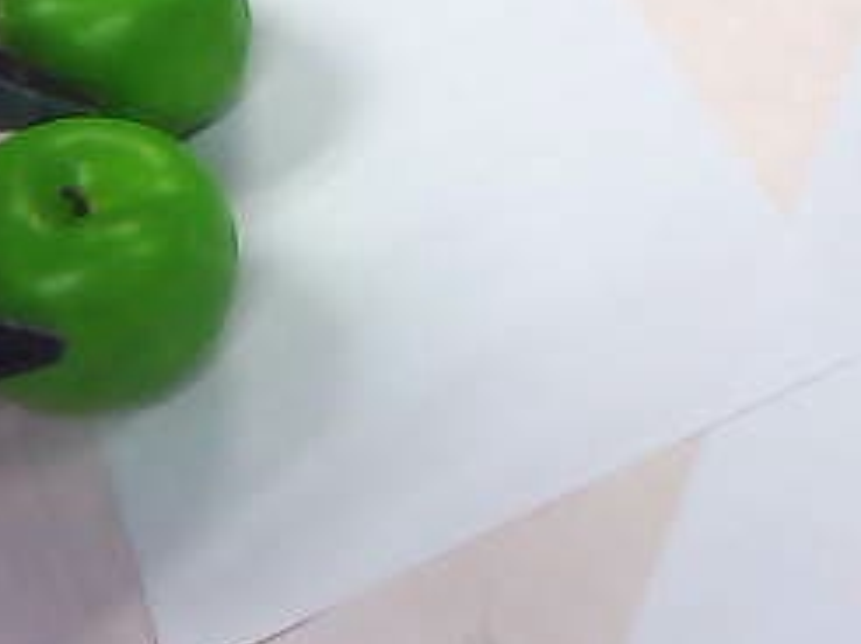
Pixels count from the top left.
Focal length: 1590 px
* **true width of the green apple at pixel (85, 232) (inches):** 2.6
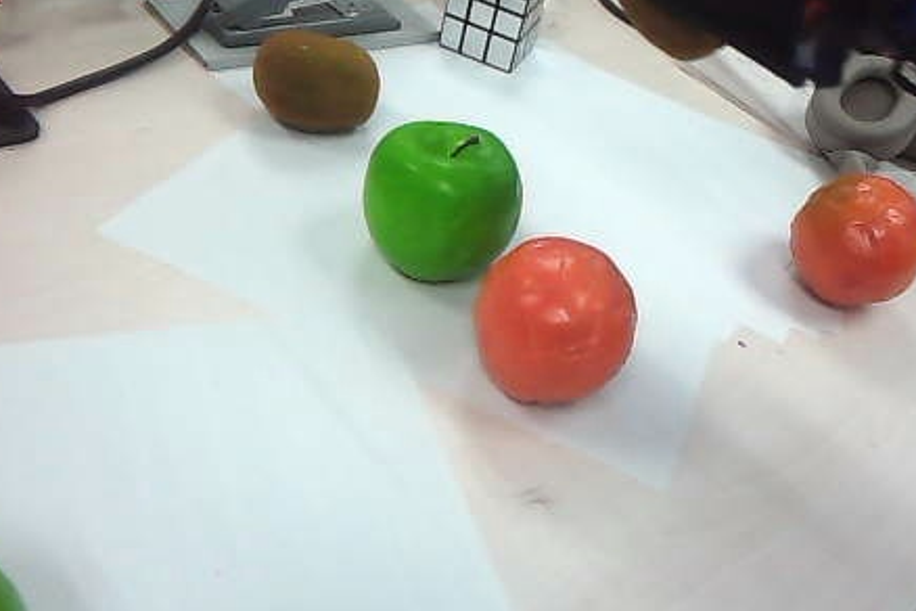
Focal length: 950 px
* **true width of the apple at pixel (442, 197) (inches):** 3.0
